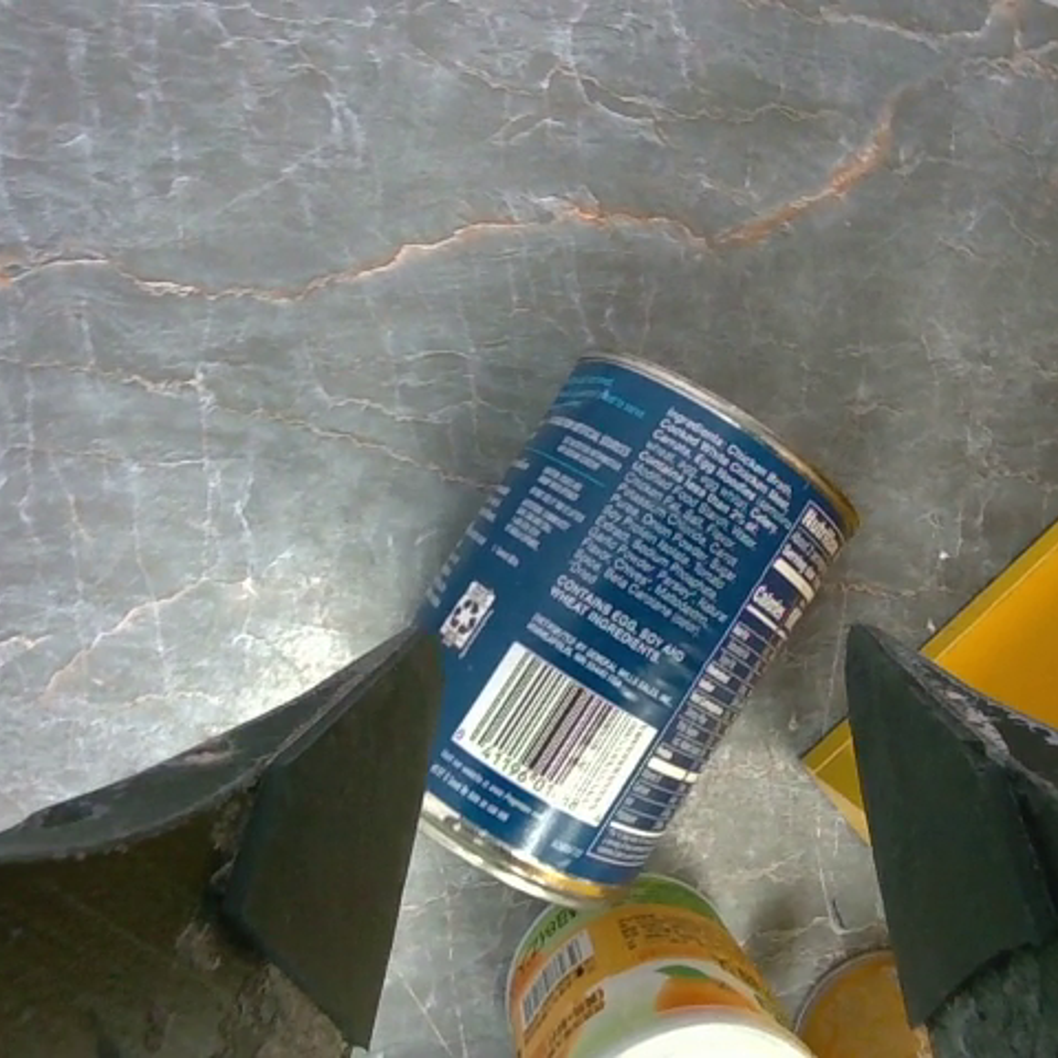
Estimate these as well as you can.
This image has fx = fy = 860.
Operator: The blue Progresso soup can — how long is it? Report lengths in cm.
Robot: Around 11.1 cm
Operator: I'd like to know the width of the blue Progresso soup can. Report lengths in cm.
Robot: Around 7.5 cm
